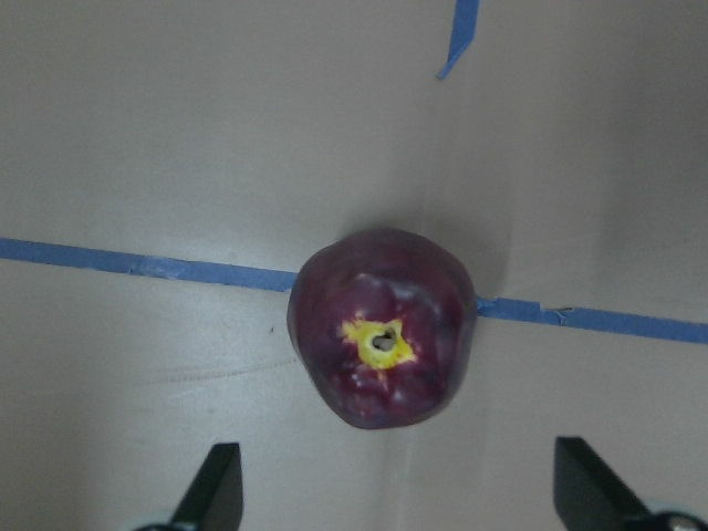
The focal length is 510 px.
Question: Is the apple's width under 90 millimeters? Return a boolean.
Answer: true

